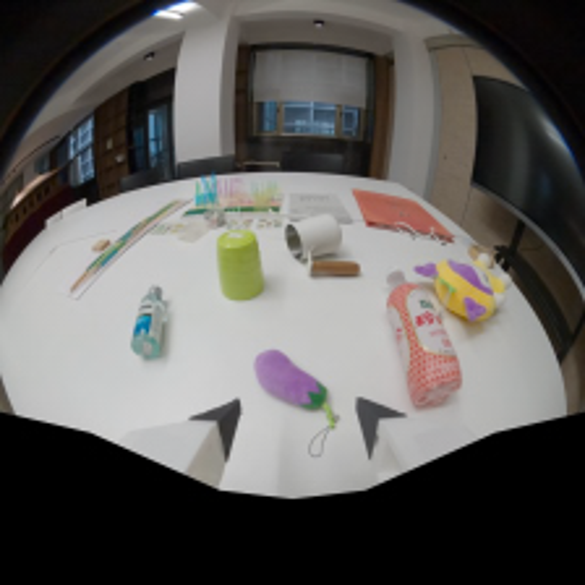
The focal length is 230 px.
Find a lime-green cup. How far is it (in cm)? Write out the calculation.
Location: (238, 265)
Opposite edges: (240, 231), (240, 299)
Size in the image = 299 − 231 = 68 px
Real size ≈ 10.0 cm
Distance from the camera = focal length × real size ÷ size in the image = 230 × 10.0 ÷ 68 = 33.8 cm
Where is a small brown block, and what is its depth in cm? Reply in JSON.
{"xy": [335, 267], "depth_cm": 38.1}
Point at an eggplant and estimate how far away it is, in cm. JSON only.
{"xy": [291, 379], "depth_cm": 21.1}
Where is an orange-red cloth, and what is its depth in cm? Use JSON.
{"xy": [400, 212], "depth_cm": 66.9}
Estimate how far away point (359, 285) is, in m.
0.376
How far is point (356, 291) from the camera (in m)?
0.367
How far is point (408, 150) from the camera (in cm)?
210.9
